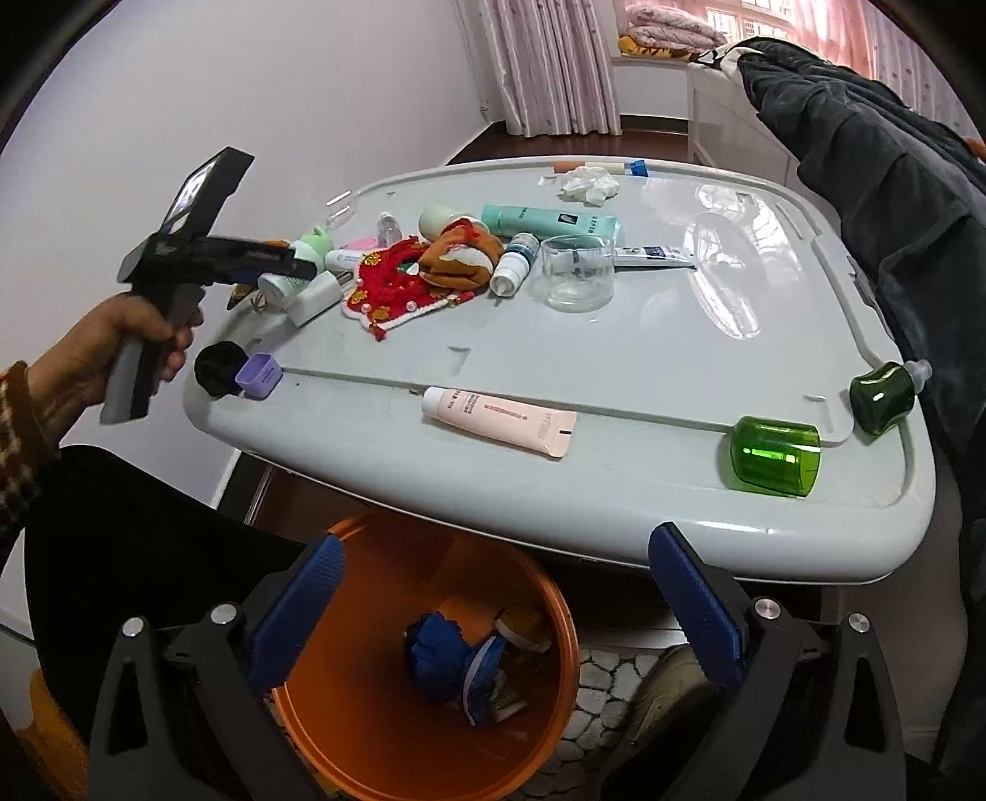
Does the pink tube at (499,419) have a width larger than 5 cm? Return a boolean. false
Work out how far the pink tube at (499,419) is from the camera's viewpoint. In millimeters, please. 189 mm
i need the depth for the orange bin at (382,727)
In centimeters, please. 26.9 cm
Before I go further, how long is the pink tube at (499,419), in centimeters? 8.0 cm
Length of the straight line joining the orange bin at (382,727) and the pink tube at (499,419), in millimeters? 326 mm
